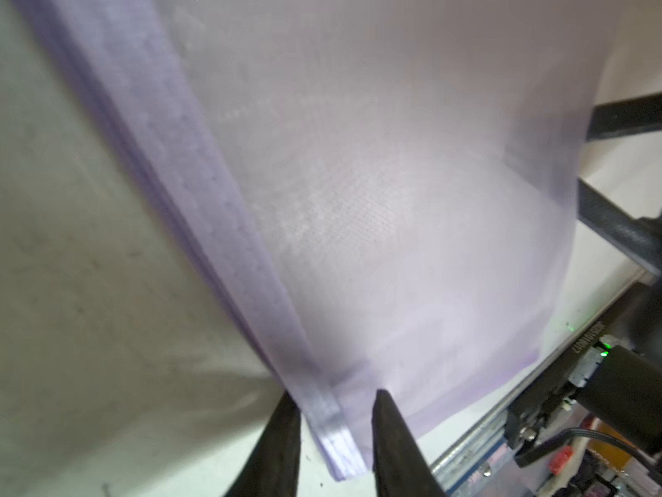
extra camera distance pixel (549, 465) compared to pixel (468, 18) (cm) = 41.4
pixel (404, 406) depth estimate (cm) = 13.0
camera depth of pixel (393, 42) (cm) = 5.5
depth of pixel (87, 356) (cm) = 6.2
